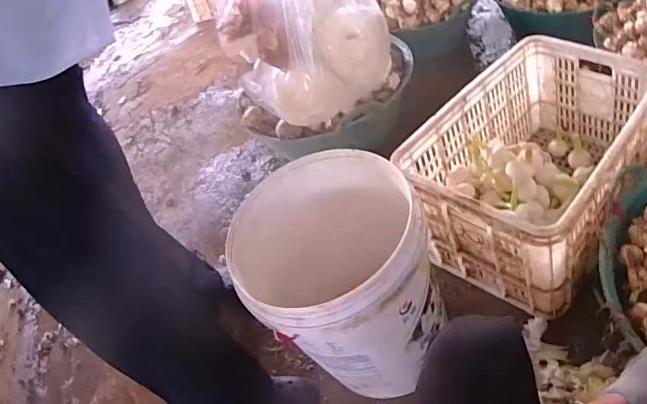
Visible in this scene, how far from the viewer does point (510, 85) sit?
102.2cm

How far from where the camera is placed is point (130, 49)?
2669mm

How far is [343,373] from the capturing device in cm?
79.4

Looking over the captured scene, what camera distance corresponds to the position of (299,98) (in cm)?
48.5

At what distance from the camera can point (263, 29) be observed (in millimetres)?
451

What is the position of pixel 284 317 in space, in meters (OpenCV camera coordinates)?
(-0.061, 0.154, 0.654)

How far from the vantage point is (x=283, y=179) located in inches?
32.81

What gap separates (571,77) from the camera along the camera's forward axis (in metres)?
1.000

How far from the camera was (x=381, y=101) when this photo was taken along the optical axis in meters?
1.226

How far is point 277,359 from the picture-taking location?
0.981 m
